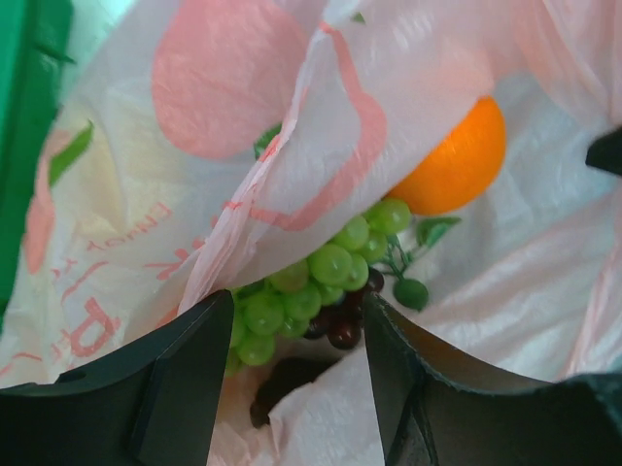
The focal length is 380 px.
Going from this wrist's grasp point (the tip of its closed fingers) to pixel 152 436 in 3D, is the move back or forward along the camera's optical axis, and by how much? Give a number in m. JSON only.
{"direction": "back", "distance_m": 0.074}

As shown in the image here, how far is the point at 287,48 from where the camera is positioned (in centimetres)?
21.7

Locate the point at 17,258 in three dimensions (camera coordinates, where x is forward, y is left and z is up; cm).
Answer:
(21.7, 17.4, -1.3)

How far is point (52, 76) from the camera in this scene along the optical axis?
205 millimetres

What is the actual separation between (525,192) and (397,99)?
0.154m

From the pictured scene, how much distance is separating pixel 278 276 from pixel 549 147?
0.657 feet

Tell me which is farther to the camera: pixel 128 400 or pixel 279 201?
pixel 279 201

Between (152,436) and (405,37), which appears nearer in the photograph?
(152,436)

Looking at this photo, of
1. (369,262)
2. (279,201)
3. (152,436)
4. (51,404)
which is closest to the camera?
(51,404)

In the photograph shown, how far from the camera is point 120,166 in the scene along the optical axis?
0.220 metres

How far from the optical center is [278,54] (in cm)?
21.9

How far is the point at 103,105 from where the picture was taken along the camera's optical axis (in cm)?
21.8

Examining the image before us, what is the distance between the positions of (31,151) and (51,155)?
14mm

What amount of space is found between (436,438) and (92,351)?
19.8cm

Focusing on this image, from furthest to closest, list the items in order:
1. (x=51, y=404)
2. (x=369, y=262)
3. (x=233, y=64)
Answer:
1. (x=233, y=64)
2. (x=369, y=262)
3. (x=51, y=404)

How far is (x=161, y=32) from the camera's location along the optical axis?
0.707 feet

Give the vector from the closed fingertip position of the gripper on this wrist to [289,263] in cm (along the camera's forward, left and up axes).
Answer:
(0.4, 0.3, 1.3)

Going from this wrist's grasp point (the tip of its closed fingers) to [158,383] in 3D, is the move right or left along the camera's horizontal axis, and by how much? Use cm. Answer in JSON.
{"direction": "left", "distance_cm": 2.4}

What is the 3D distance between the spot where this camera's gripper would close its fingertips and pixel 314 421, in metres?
0.087

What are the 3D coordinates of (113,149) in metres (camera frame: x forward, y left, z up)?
(0.219, 0.119, 0.051)

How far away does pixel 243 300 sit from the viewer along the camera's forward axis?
183 millimetres

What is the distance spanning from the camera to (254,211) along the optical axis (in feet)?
0.420

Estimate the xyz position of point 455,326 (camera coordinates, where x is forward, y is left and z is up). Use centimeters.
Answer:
(22.5, -8.2, -5.4)

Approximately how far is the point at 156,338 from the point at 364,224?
0.111m

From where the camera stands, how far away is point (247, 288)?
0.608 feet

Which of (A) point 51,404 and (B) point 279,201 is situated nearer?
(A) point 51,404
